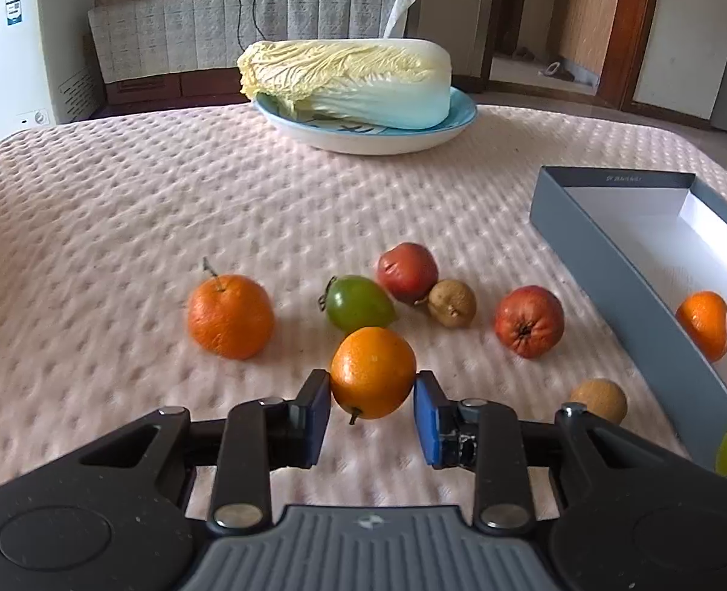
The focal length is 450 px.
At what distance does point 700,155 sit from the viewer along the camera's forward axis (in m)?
0.471

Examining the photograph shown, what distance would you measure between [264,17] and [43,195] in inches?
55.17

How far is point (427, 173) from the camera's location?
34.1 cm

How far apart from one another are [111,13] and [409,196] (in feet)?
5.384

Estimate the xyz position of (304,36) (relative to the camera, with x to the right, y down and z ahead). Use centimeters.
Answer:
(-21.6, -92.9, 143.2)

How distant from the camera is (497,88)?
2.163 m

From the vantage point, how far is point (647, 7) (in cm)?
173.6

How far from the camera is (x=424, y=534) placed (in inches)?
2.26

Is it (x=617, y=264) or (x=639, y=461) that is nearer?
(x=639, y=461)

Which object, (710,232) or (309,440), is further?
(710,232)

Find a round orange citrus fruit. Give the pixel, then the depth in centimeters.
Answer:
(372, 372), 14.0 centimeters

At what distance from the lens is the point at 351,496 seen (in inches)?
6.10

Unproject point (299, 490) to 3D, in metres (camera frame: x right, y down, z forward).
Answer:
(-0.024, 0.072, 0.155)

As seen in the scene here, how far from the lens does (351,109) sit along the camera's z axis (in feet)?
1.204

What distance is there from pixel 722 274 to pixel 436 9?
194.8 centimetres

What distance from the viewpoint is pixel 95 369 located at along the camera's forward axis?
0.185 metres

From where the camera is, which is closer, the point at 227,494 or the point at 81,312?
the point at 227,494

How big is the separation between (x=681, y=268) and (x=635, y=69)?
2547 millimetres
